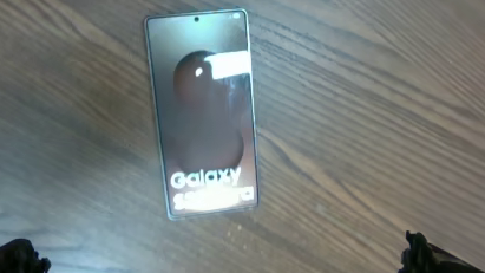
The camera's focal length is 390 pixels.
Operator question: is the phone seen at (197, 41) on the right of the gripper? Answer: No.
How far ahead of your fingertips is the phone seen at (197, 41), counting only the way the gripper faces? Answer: Approximately 22.1 centimetres.
